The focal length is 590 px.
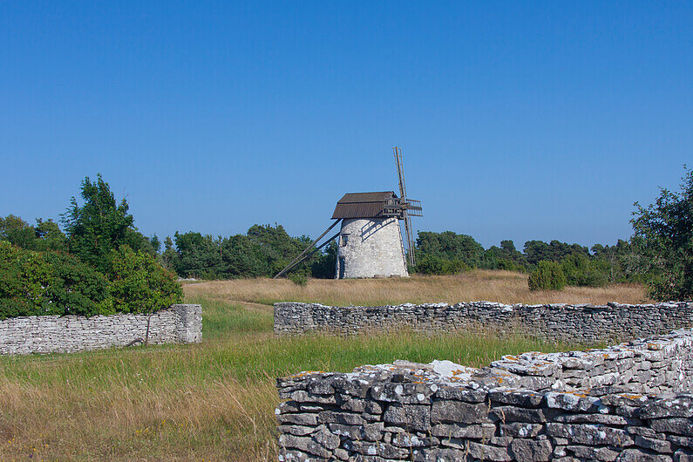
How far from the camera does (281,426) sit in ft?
15.7

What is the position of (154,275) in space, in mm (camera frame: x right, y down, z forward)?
(-7340, 1737, 22680)

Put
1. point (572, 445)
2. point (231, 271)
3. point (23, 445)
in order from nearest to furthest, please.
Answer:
1. point (572, 445)
2. point (23, 445)
3. point (231, 271)

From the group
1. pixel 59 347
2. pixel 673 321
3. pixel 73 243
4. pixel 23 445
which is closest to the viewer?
pixel 23 445

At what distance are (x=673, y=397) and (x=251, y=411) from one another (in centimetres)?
617

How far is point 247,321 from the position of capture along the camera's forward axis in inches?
1021

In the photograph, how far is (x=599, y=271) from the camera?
3647cm

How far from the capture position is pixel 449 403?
429 centimetres

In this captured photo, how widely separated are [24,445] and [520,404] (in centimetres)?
689

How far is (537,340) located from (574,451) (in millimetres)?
11089

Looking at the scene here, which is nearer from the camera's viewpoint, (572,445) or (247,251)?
(572,445)

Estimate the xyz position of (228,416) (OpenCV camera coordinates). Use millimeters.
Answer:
(-1751, 2760, 8707)

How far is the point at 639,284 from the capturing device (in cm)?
3143

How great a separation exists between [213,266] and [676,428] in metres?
59.2

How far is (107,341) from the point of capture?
21.3 meters

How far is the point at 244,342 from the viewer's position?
53.6 ft

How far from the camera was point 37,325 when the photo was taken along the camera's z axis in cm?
2035

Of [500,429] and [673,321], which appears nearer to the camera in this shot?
[500,429]

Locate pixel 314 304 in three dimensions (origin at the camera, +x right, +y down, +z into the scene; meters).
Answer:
(-1.13, 2.59, 20.61)

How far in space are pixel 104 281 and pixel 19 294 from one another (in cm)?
276

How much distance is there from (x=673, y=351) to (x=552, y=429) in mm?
5694

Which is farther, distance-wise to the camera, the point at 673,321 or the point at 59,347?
the point at 59,347

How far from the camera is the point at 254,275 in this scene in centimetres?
5873
